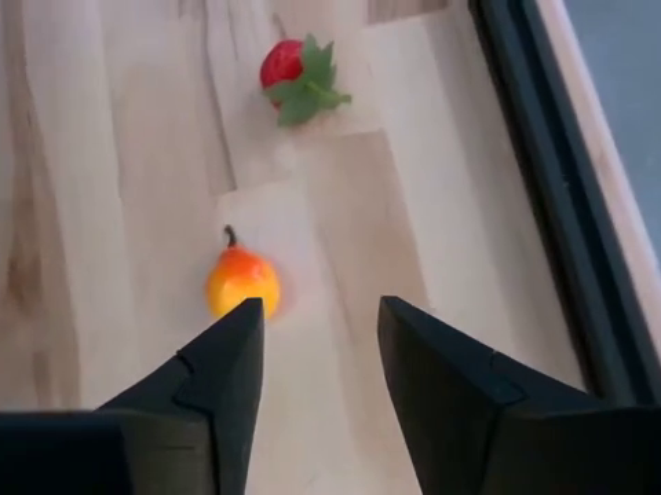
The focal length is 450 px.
front-most of the spot at pixel (470,54), the small orange-yellow fruit at (243,281): the small orange-yellow fruit at (243,281)
straight-line distance the spot at pixel (182,283) to the small orange-yellow fruit at (243,281): 4.3 centimetres
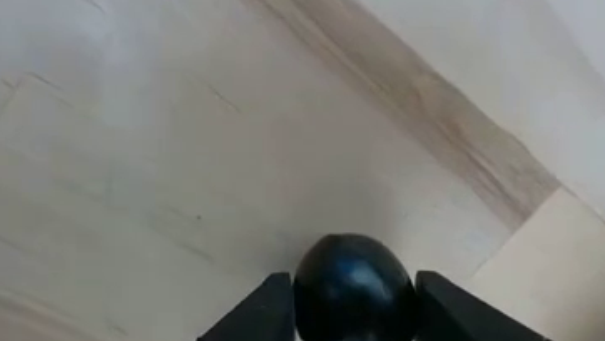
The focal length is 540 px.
straight-line distance the dark round fruit at (351,300) to the spot at pixel (523,116): 5.2 centimetres
